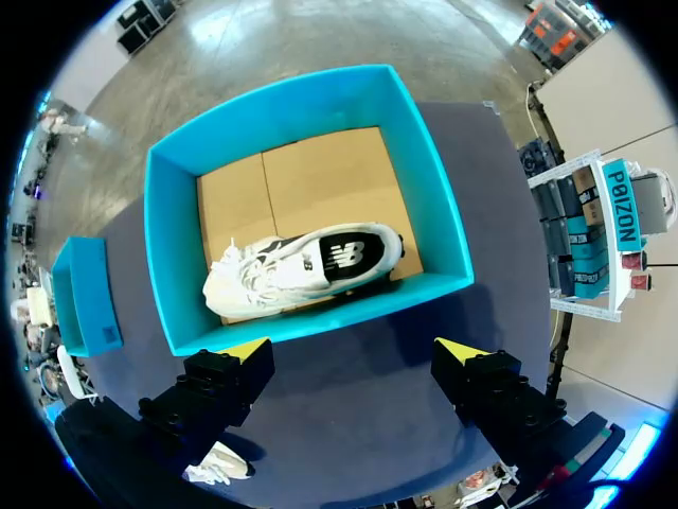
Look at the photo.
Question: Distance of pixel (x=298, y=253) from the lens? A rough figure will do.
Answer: Looks like 24 centimeters.

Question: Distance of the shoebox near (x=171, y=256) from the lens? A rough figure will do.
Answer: Looks like 24 centimeters.

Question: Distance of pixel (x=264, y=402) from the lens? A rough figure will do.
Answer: Looks like 34 centimeters.

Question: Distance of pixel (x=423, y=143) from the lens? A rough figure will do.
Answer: Looks like 22 centimeters.

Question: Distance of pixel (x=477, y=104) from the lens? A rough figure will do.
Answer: Looks like 36 centimeters.

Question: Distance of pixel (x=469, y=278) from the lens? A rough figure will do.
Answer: Looks like 21 centimeters.

